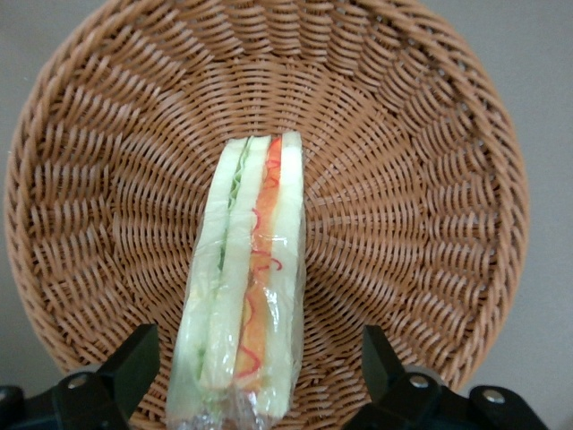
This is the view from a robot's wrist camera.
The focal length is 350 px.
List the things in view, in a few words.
wrapped sandwich, wicker basket, gripper fingers

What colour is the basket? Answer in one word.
Brown

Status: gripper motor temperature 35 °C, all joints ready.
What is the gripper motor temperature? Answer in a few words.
35 °C

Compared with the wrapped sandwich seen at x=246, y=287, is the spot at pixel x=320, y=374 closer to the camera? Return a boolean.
false

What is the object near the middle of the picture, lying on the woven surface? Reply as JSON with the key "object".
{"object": "wrapped sandwich"}

